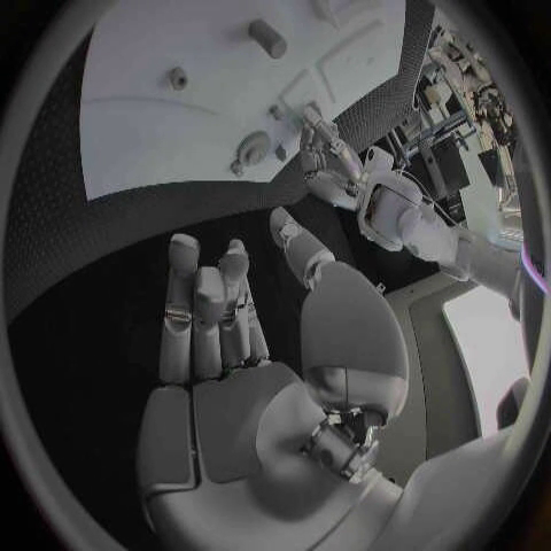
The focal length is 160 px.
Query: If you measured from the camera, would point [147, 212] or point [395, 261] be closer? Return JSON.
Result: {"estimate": "point [147, 212]"}
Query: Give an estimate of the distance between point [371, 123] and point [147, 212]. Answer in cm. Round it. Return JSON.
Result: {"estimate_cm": 60}
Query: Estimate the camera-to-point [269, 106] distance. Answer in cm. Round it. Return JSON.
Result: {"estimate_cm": 17}
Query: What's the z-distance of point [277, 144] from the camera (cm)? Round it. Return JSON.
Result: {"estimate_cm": 26}
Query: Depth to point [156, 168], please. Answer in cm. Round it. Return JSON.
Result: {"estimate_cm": 15}
